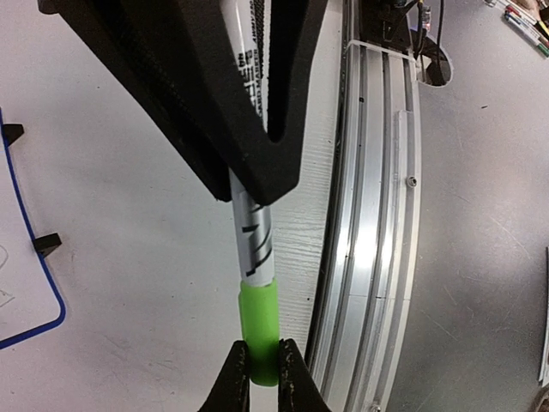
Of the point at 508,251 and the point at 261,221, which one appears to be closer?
the point at 261,221

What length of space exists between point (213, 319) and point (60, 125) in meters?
0.274

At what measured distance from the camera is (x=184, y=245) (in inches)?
10.40

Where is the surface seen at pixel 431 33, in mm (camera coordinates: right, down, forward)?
(241, -243, 332)

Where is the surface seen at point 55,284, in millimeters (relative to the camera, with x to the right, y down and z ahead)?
(-208, 82, 228)

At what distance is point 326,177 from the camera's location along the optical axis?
0.289 m

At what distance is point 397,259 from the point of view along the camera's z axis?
266mm

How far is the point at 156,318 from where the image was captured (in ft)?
0.816

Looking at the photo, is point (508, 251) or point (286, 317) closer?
point (286, 317)

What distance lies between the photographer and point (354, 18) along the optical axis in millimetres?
323

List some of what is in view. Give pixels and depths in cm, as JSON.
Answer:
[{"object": "green cap", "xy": [259, 330], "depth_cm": 8.3}, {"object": "aluminium rail", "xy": [369, 215], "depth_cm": 27.3}]

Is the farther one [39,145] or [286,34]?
[39,145]

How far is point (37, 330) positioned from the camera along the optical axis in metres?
0.179

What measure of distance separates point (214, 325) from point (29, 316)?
0.173 m

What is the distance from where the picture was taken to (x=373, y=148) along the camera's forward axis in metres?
0.287

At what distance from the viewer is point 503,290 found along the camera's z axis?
0.273 metres

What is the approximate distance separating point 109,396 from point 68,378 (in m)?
0.052

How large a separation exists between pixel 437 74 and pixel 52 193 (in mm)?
489
